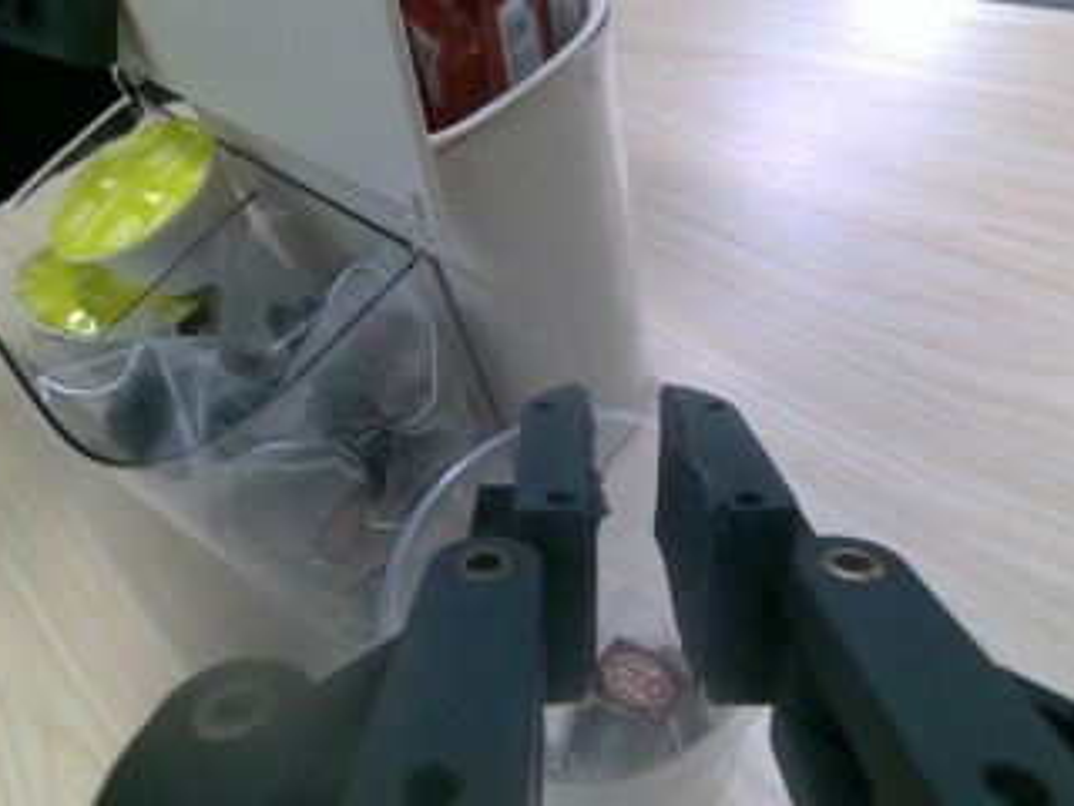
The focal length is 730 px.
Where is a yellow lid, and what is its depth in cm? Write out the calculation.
Position in the image: (142, 176)
Opposite edges: (58, 253), (200, 125)
Span in the image = √((200 − 58)² + (253 − 125)²) = 191 px
Real span ≈ 5.2 cm
Depth = focal length × real span ÷ span in the image = 730 × 5.2 ÷ 191 = 19.9 cm
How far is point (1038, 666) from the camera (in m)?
0.185
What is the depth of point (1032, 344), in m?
0.246
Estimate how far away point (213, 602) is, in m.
0.247
